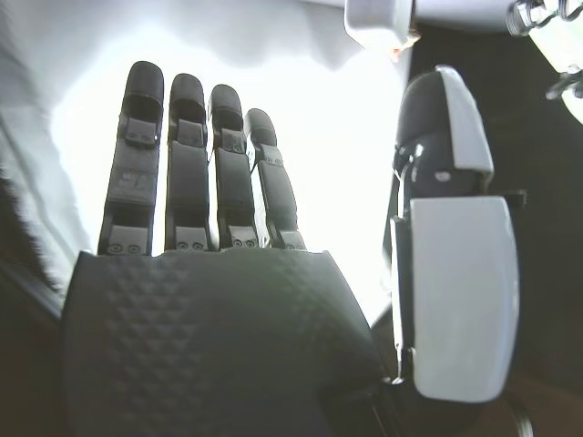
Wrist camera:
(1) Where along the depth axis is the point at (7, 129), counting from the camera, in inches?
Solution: Roughly 13.8 in.
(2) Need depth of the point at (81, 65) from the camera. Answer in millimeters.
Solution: Roughly 367 mm.
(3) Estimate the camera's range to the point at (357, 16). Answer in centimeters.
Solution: Roughly 22.1 cm.
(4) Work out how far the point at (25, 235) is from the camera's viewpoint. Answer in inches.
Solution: Roughly 16.7 in.
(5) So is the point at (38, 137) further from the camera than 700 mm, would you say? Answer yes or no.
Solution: No.
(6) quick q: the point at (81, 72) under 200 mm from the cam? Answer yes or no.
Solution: No.
